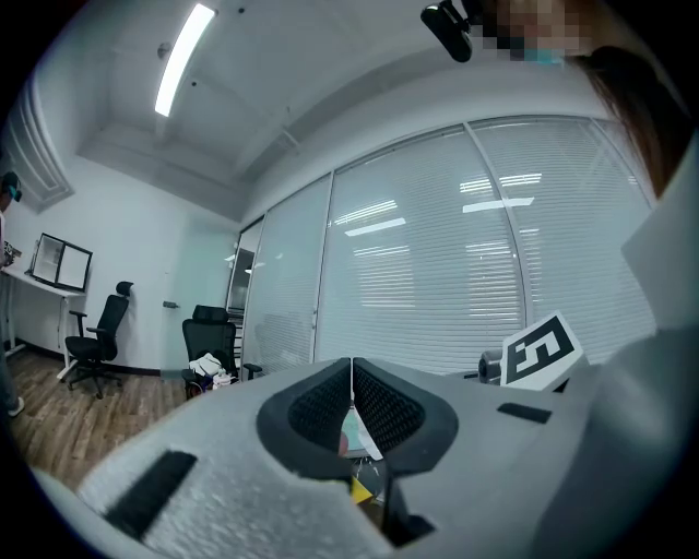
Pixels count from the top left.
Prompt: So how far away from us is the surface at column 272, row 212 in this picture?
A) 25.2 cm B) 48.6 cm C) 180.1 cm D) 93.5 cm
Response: C) 180.1 cm

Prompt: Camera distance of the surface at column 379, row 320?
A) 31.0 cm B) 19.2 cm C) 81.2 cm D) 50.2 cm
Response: C) 81.2 cm

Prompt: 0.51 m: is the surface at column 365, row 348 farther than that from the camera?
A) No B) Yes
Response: B) Yes

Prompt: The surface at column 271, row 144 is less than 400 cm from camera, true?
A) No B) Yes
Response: B) Yes

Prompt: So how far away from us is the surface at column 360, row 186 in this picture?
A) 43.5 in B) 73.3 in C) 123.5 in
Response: A) 43.5 in

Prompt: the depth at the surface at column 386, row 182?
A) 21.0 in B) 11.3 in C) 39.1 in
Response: C) 39.1 in

